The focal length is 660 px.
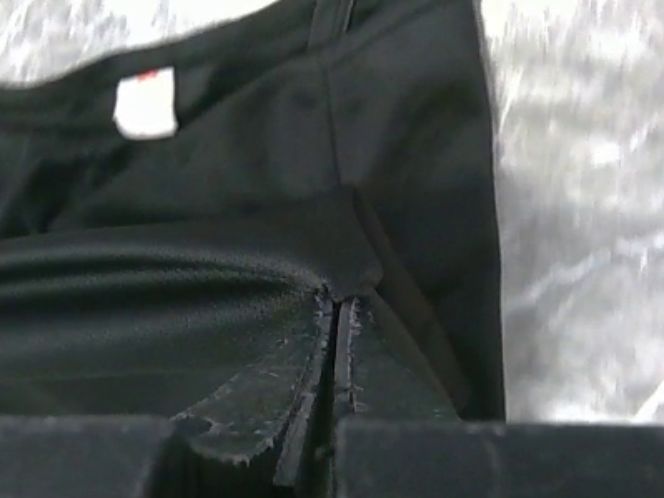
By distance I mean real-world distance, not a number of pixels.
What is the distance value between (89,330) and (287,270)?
0.077 m

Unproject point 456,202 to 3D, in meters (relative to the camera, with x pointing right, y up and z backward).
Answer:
(0.046, 0.017, -0.238)

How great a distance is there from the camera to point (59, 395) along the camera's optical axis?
0.754 feet

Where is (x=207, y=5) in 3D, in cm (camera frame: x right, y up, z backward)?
(-5.0, 9.7, -26.0)

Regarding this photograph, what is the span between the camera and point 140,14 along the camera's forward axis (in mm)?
273

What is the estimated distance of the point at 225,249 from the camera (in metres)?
0.154

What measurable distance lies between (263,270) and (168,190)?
148 millimetres

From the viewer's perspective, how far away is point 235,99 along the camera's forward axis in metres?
0.263

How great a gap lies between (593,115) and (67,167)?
224 millimetres

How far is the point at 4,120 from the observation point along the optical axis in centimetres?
30.7

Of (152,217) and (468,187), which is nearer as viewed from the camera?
(468,187)

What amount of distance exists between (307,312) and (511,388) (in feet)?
0.509

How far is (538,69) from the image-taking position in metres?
0.219

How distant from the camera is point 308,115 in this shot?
0.827 ft

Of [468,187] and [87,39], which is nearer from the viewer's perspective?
[468,187]

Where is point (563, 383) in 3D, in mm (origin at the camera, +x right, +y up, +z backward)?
(89, -52, -248)

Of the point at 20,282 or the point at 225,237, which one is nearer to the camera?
the point at 225,237

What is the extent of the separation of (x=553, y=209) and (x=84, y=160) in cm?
20.3

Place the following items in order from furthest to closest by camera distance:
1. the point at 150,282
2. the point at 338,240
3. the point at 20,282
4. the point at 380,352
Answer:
1. the point at 20,282
2. the point at 150,282
3. the point at 338,240
4. the point at 380,352

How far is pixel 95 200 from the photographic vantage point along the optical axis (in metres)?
0.299

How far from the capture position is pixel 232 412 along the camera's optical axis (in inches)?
3.19

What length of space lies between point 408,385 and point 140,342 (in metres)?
0.117

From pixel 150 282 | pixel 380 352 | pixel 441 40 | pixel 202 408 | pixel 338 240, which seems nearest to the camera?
pixel 202 408
